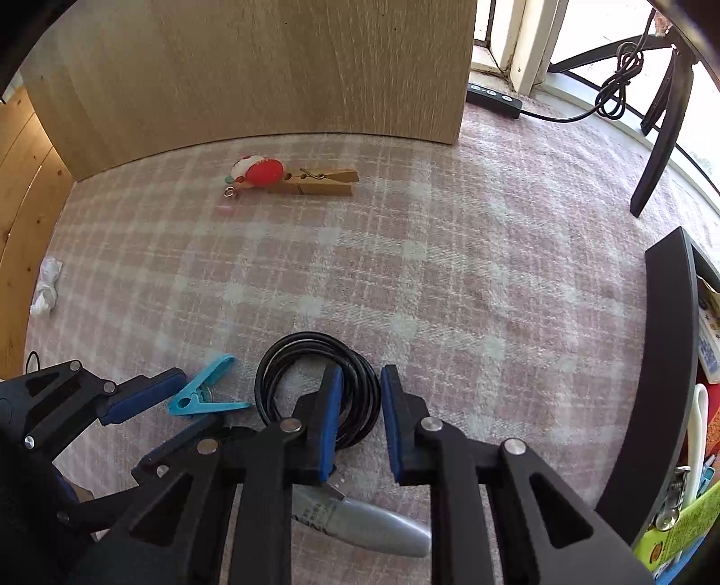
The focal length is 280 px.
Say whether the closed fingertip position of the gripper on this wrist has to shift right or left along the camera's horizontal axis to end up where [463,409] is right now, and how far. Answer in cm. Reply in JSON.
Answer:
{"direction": "right", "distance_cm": 4.8}

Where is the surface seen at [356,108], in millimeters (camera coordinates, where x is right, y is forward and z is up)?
(-3, 148, 124)

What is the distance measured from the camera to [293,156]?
16.8cm

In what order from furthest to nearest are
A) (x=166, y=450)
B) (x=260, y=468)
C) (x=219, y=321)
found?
(x=219, y=321), (x=166, y=450), (x=260, y=468)

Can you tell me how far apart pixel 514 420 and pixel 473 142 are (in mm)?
176

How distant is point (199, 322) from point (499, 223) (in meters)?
0.184

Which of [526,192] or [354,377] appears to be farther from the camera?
[526,192]

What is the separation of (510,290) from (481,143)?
109 millimetres

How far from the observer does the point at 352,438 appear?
11.6cm

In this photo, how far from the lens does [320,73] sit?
12.6 cm

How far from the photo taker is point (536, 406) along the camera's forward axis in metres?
0.113

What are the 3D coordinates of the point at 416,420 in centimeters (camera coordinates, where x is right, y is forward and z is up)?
(1.9, 8.5, -4.0)

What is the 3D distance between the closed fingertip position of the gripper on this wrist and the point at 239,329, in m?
0.071

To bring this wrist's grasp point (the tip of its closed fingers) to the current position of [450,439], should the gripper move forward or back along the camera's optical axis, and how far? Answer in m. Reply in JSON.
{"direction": "back", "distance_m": 0.058}

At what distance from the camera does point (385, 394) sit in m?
0.105

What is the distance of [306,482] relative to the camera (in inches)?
2.50

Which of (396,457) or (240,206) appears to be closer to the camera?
(396,457)

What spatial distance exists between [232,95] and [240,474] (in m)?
0.220

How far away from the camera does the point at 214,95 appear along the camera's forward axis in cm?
14.1

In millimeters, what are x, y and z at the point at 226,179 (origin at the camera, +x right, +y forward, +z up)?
(-89, 156, 80)

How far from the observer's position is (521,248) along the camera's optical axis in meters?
0.136

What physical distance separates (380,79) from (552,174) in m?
0.134

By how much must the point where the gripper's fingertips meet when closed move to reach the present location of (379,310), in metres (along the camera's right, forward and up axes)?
(0.008, 0.006, 0.032)

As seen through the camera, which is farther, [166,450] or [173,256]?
[173,256]

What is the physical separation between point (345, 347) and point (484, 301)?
0.073 meters

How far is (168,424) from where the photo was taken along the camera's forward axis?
128 mm

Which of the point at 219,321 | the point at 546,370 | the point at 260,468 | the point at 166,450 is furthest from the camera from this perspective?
the point at 219,321
